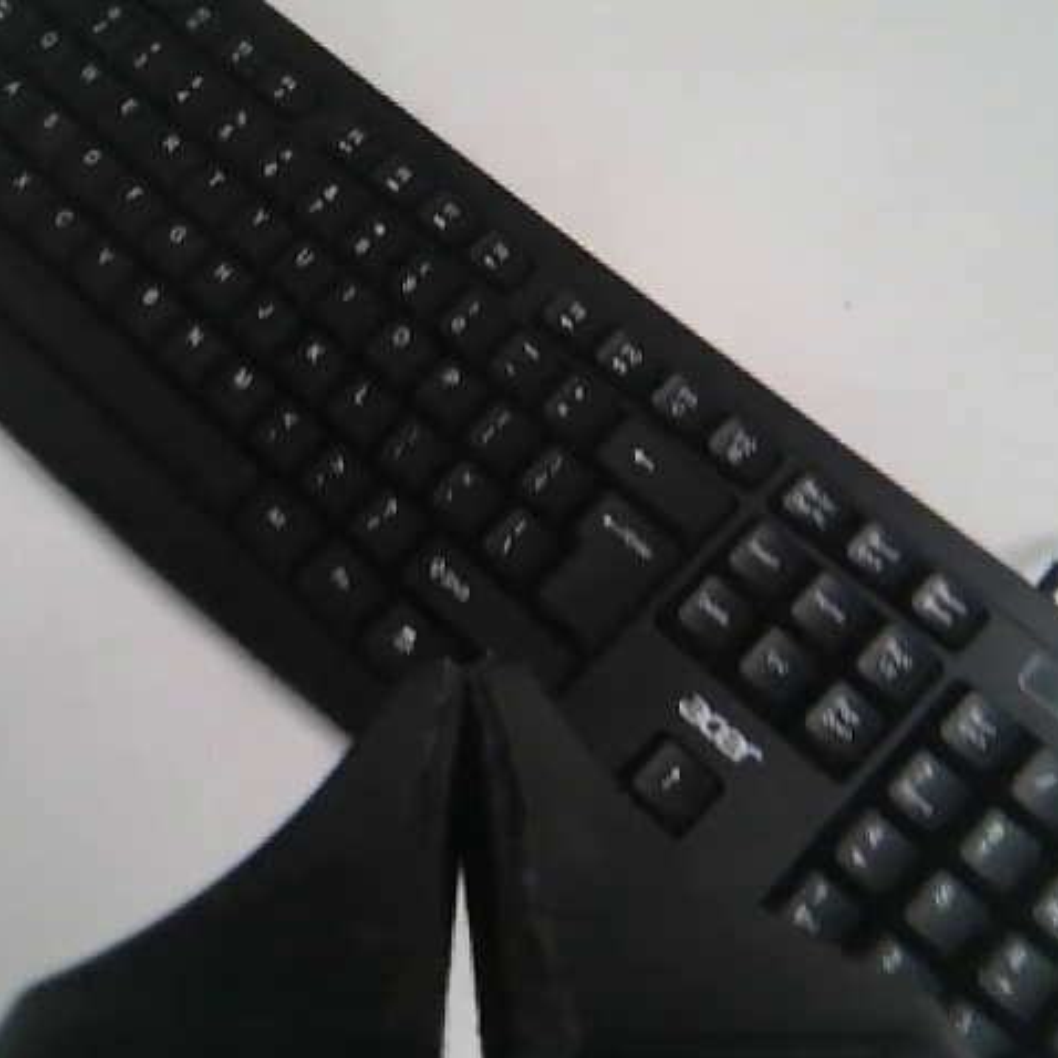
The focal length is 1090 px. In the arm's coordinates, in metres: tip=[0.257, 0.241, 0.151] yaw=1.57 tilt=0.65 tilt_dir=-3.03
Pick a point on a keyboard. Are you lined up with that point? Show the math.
Keyboard: at (366, 408)
Going straight down, the gripper lands at: (492, 802)
Offset right in the picture: about -0.034 m
Offset up in the picture: about 0.101 m
Picture right, in the arm's axes = (cos(yaw), sin(yaw)) = (cos(1.57), sin(1.57)) = (0.001, 1.000)
Picture up, in the arm's axes = (-sin(yaw), cos(yaw)) = (-1.000, 0.001)
Move = offset right * picture right + offset up * picture up = -0.034 * (0.001, 1.000) + 0.101 * (-1.000, 0.001) = (-0.101, -0.034) m
New position = tip + move = (0.257, 0.241) + (-0.101, -0.034) = (0.156, 0.207) m
Distance to move = sqrt((-0.101)^2 + (-0.034)^2) = 0.107 m
Lined up (within 0.02 m)? 0.107 >= 0.02, so no
